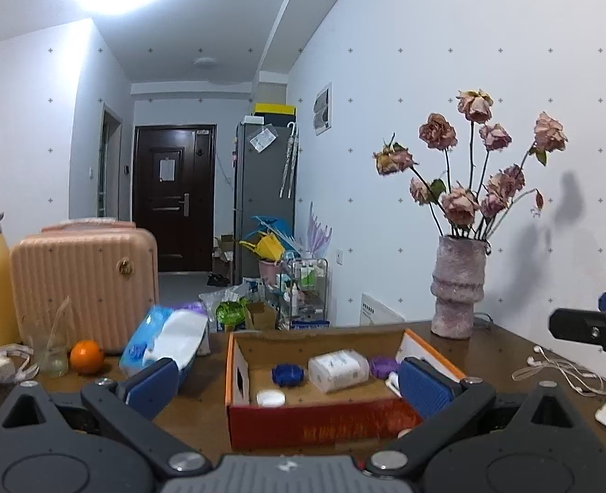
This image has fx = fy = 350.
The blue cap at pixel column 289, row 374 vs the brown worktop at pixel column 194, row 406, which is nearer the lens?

brown worktop

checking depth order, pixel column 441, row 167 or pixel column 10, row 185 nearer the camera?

pixel column 441, row 167

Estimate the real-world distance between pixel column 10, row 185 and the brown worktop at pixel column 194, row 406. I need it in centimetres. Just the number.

290.7

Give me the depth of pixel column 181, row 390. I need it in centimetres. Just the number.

49.3

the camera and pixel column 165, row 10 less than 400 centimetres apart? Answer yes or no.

yes

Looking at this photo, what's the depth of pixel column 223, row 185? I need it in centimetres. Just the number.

473.7

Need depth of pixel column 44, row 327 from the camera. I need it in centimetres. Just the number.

48.4

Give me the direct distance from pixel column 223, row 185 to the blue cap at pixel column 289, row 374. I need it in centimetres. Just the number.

446.4

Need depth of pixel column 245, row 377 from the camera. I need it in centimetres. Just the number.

51.4

